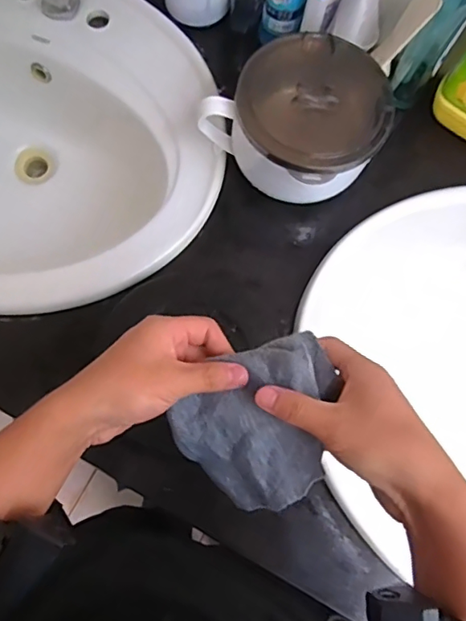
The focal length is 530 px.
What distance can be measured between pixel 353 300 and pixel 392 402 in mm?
282

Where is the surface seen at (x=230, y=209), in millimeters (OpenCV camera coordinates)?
(-6, -115, 614)

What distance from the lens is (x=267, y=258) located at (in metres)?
0.614

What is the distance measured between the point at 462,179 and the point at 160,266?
35.0cm

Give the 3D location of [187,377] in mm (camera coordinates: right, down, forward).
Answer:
(-33, 47, 360)

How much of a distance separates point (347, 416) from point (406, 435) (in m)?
0.036

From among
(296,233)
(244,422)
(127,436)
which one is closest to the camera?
(244,422)

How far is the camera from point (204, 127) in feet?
1.806

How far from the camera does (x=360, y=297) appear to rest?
618 millimetres

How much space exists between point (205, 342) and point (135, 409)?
74 millimetres

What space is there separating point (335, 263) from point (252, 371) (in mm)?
250

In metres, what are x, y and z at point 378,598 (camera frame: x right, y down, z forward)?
(0.078, 0.157, 0.291)

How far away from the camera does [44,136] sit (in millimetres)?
721

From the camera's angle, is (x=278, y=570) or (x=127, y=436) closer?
(x=278, y=570)

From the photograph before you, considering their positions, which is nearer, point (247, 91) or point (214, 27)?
point (247, 91)

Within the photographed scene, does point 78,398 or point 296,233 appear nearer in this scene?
point 78,398

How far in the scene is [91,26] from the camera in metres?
0.643

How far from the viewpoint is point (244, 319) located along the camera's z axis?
537 mm

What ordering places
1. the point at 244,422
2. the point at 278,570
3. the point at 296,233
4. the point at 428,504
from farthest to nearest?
the point at 296,233, the point at 278,570, the point at 244,422, the point at 428,504

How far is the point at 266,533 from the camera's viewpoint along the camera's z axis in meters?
0.514

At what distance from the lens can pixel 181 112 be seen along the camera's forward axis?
0.612 metres

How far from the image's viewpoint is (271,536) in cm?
51.2

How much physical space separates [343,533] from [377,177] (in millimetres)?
385
